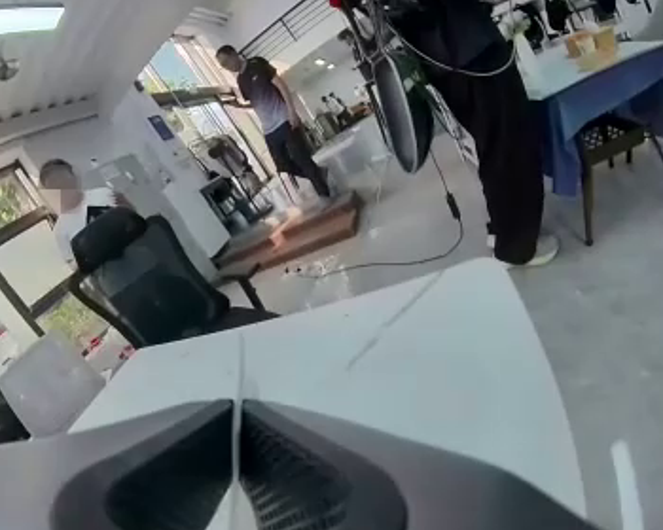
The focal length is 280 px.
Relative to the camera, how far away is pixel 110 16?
1563 mm

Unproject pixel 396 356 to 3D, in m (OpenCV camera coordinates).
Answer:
(0.059, 0.080, 0.254)

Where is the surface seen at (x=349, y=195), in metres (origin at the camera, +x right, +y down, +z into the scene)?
(0.183, -0.651, 2.736)

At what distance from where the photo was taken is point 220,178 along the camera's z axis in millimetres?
3975

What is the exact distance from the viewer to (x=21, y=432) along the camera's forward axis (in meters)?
0.989

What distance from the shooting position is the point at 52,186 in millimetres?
1087

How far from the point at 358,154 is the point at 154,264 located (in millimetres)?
3344

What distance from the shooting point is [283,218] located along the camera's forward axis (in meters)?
3.206

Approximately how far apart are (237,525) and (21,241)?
340.4cm

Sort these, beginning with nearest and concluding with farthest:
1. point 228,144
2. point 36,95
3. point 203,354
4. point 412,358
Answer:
1. point 412,358
2. point 203,354
3. point 36,95
4. point 228,144

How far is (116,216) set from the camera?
3.132 feet

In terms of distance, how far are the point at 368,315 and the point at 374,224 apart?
2.132m

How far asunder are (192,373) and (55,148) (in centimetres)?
353.9

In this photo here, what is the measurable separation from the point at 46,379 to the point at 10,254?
6.836ft

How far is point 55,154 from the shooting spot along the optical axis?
6.648 feet

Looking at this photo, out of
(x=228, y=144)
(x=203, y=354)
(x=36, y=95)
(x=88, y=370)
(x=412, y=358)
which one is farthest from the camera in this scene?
(x=228, y=144)

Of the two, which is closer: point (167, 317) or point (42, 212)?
point (167, 317)

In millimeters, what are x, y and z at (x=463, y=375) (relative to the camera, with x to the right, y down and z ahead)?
(101, 80, 210)

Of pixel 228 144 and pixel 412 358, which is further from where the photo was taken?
pixel 228 144

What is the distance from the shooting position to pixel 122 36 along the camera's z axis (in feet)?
6.333

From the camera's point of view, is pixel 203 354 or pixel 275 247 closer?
pixel 203 354

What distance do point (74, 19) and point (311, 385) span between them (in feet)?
10.286

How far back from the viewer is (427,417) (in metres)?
0.195
